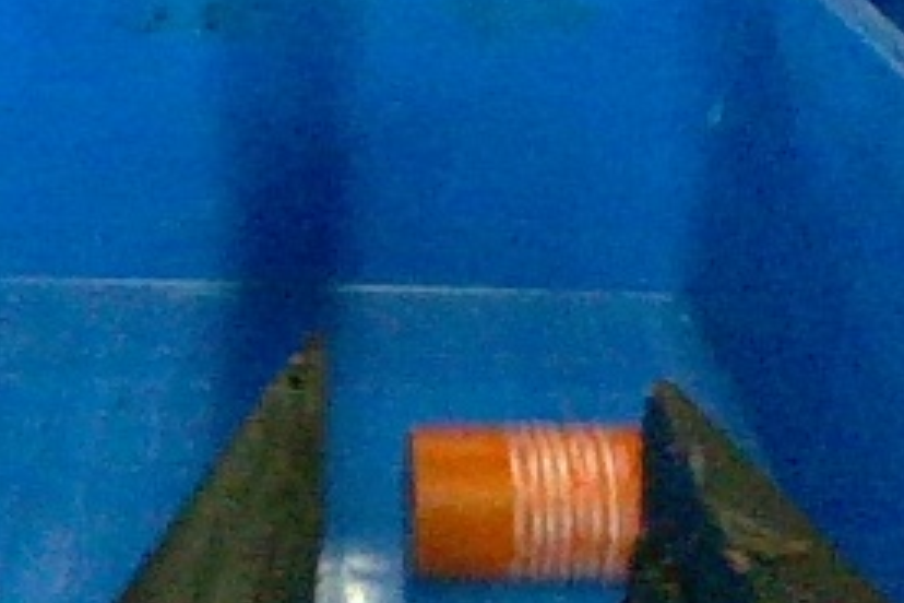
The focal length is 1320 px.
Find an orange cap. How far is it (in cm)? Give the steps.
Location: (506, 499)
Opposite edges: (523, 579), (526, 425)
Apparent size = √((526 − 523)² + (579 − 425)²) = 154 px
Real size ≈ 4.6 cm
Depth = focal length × real size ÷ apparent size = 1320 × 4.6 ÷ 154 = 39.4 cm
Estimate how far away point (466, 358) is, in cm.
49.4
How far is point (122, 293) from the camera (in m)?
0.52
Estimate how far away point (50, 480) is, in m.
0.43
